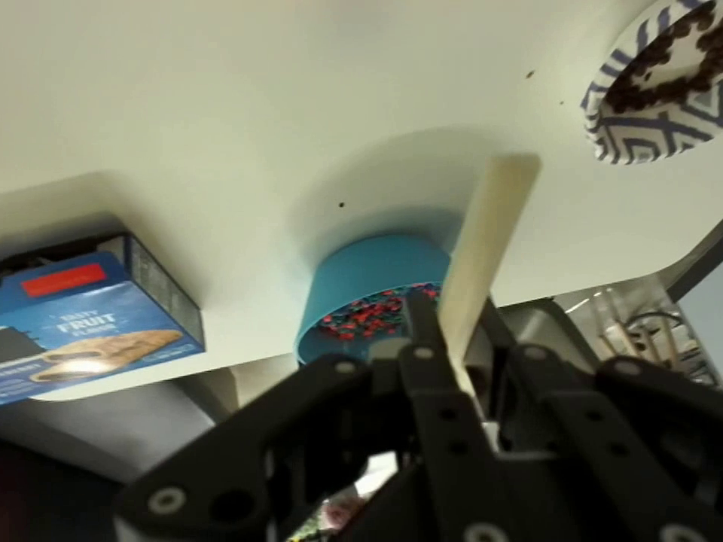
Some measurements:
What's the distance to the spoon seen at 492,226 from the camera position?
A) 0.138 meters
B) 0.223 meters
A
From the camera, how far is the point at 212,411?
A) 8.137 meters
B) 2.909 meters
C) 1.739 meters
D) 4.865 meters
C
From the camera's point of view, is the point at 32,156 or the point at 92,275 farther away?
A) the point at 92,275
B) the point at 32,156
A
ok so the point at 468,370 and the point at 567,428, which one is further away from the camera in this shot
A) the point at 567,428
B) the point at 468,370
B
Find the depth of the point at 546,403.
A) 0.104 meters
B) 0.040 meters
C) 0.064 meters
A
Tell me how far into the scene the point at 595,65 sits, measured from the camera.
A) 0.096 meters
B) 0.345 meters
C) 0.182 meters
B
